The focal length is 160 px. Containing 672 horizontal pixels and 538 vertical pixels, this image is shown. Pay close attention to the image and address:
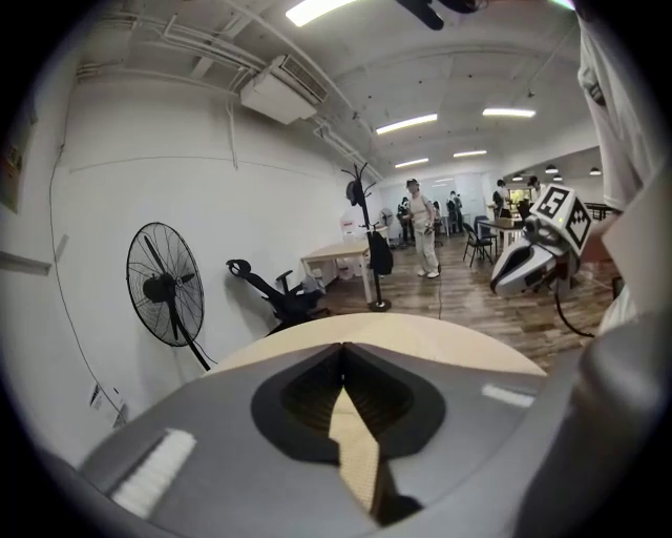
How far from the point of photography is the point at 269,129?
5.820 feet

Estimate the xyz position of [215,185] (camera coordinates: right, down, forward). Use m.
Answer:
(-1.236, -0.817, 1.224)

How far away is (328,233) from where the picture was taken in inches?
120.09

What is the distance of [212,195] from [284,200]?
1.003 meters

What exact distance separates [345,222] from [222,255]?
2756mm

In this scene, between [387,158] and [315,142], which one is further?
[387,158]

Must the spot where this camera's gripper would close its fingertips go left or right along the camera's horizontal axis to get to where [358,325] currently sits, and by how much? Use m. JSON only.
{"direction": "right", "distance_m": 0.058}

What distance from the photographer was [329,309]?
2173 mm

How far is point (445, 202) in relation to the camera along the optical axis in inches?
190.27

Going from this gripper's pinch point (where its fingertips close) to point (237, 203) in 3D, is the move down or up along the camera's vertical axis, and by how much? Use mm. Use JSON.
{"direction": "up", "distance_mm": 746}

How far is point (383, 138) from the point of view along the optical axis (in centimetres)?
419.9

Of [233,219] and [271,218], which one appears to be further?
[271,218]

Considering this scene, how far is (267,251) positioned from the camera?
179.2cm

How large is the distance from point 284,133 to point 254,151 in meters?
0.849

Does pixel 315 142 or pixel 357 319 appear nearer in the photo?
pixel 357 319

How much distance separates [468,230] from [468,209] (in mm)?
3544

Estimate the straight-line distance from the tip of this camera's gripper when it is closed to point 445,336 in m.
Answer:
0.423

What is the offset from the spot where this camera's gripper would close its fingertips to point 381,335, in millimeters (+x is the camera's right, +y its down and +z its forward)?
(121, 160, 351)

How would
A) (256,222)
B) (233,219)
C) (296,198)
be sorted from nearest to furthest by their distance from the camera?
1. (233,219)
2. (256,222)
3. (296,198)

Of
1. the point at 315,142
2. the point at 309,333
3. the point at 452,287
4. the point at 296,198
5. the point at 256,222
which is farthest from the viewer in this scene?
the point at 315,142

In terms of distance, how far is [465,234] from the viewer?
447.8cm

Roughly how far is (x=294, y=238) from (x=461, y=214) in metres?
5.303

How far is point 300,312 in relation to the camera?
4.943ft

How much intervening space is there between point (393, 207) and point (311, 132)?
3.744 m

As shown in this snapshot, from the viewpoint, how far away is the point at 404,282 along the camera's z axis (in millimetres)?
2506

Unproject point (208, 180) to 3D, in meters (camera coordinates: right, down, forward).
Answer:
(-1.278, -0.849, 1.150)

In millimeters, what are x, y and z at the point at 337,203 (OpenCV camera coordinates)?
(-59, -1502, 3533)
